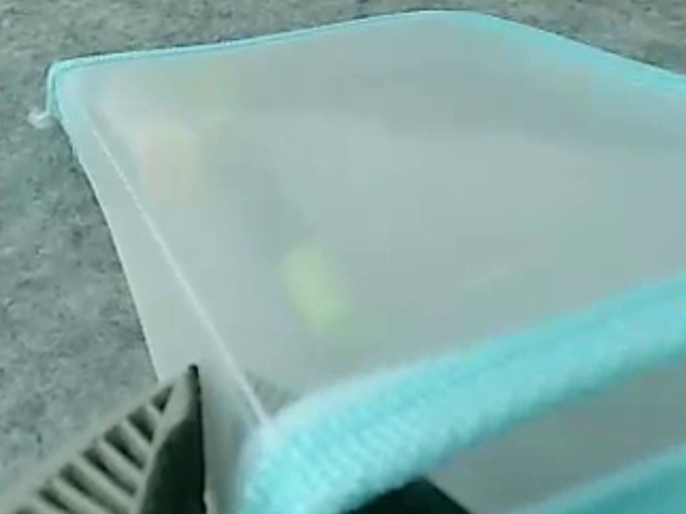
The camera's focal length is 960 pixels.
(1) Is it the case that the spot at x=86, y=335 is closer to the camera than the spot at x=162, y=1? Format: JSON
Solution: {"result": true}
(2) Estimate the camera's range to the spot at x=139, y=146. Measure in cm. Format: JSON
Solution: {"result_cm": 22.6}
(3) How far apart are the spot at x=139, y=146 and the spot at x=162, y=1 in real space, point to point in cm? Format: JSON
Solution: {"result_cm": 11.2}
(4) What's the straight distance from the spot at x=401, y=434 over to the spot at x=552, y=348 in cm? Format: JSON
Solution: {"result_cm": 1.9}
(5) What depth would a depth sensor at the camera report for the spot at x=401, y=434 in cm? Format: JSON
Solution: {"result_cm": 10.0}
(6) Could you estimate how far the spot at x=197, y=47 is from the camera in cm? Format: JSON
Solution: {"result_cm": 28.6}
(7) The spot at x=280, y=506 closer than 20 cm to the lens? Format: JSON
Solution: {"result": true}
